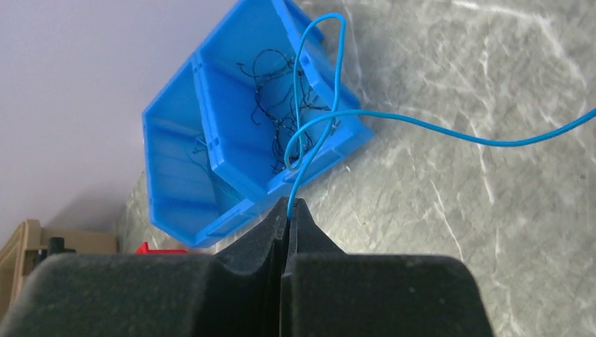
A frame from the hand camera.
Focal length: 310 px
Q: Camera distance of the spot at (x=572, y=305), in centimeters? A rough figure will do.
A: About 23 cm
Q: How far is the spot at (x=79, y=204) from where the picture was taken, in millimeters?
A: About 686 mm
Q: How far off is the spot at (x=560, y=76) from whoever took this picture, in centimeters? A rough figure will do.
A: About 26 cm
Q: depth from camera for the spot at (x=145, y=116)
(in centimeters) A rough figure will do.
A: About 50 cm
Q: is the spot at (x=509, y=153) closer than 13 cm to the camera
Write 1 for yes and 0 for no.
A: 0
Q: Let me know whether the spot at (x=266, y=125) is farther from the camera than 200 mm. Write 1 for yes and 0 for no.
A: 1
